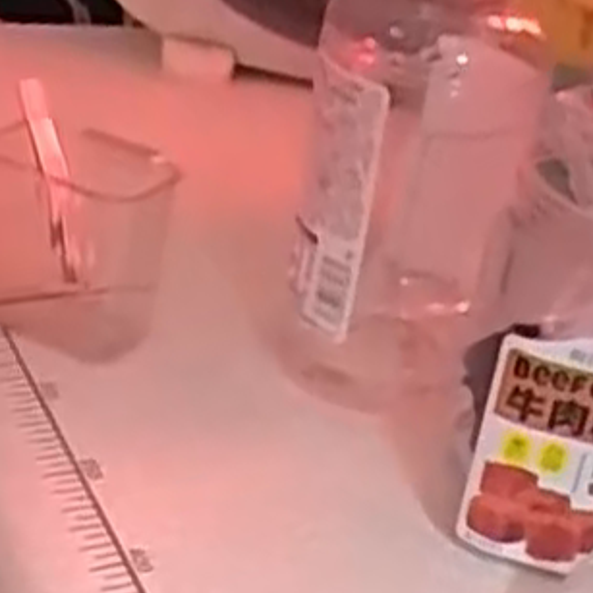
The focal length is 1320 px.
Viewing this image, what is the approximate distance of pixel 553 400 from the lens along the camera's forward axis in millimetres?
417

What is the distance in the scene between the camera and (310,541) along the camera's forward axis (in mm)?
446

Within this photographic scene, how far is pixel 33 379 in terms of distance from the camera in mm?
518

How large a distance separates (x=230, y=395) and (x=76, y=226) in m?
0.087

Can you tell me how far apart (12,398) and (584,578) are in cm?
22.8

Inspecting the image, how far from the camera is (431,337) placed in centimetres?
54.7

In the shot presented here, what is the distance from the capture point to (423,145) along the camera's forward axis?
0.479 m

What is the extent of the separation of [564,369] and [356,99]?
0.126 m

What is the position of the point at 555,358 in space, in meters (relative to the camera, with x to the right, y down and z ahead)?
(0.082, 0.020, 0.412)

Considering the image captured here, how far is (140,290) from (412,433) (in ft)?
0.430

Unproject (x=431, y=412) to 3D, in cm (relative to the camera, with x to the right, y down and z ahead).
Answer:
(5.3, 4.6, 51.6)

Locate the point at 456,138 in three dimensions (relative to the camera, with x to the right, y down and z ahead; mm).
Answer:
(57, -57, 472)

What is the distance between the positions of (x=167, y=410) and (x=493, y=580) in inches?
5.62

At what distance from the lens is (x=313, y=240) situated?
50.0 cm

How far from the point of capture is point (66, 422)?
499mm

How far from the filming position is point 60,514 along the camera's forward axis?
1.467 ft

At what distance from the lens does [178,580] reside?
42.7 centimetres
